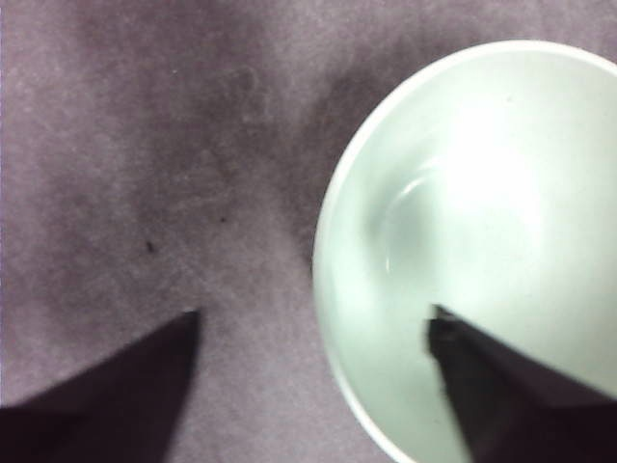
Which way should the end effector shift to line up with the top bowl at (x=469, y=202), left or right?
Confirmed: right.
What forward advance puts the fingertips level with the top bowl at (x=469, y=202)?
Roughly 5.9 cm.
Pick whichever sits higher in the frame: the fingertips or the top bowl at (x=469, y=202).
The top bowl at (x=469, y=202) is higher in the frame.
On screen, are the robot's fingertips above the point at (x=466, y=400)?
Yes.
